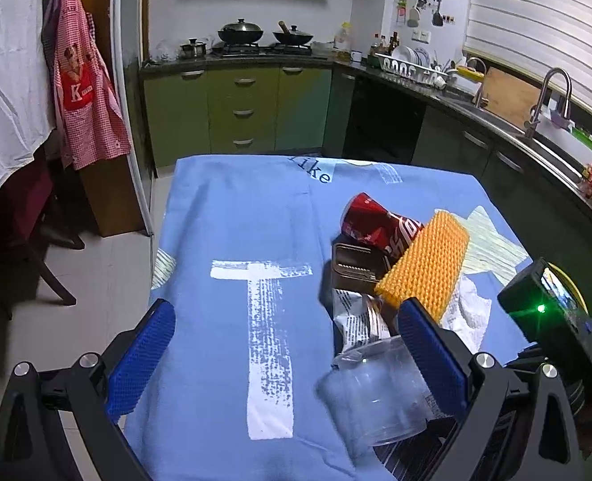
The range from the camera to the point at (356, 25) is 177 centimetres.
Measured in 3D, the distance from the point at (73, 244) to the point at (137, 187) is 57 centimetres.
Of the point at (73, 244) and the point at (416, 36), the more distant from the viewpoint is the point at (416, 36).
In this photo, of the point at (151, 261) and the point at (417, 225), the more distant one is the point at (151, 261).
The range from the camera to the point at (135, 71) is 110 centimetres.
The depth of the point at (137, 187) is 110 centimetres.
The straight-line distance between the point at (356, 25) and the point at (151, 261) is 235 centimetres.
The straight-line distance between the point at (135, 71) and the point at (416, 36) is 185 centimetres.
